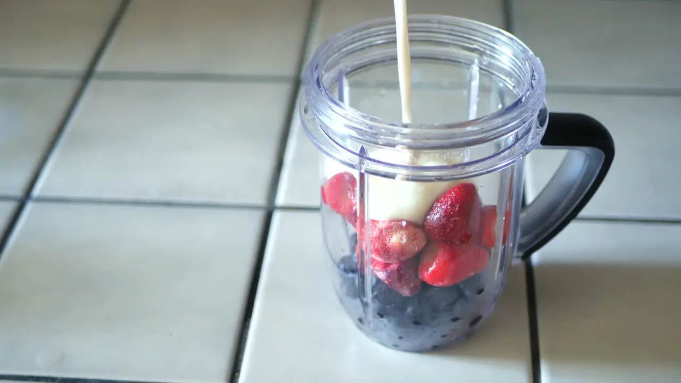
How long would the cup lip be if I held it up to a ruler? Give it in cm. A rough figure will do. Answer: approx. 10 cm
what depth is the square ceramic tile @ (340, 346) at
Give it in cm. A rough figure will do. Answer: approx. 52 cm
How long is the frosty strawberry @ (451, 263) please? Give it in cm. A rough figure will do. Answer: approx. 3 cm
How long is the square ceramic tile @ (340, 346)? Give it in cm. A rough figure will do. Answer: approx. 14 cm
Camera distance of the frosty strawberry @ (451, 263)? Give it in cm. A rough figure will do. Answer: approx. 47 cm
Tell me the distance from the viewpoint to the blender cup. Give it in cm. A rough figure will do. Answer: approx. 45 cm
